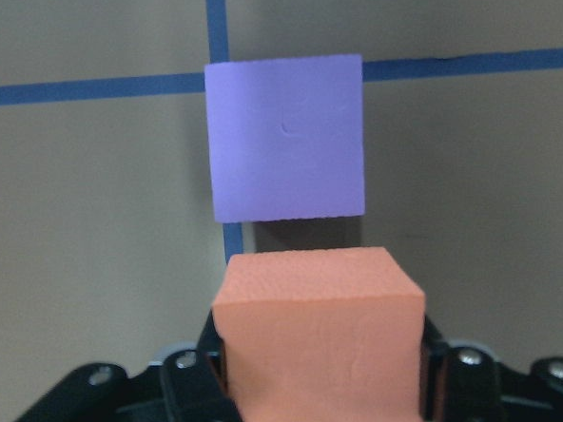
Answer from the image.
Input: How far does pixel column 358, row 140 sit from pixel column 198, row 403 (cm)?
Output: Around 11.1 cm
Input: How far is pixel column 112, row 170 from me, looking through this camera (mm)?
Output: Around 234 mm
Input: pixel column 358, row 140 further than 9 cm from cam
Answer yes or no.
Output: Yes
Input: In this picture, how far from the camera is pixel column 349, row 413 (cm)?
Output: Around 12.2 cm
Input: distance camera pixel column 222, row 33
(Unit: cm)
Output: Around 22.2 cm
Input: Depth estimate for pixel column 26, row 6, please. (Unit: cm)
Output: Around 22.4 cm
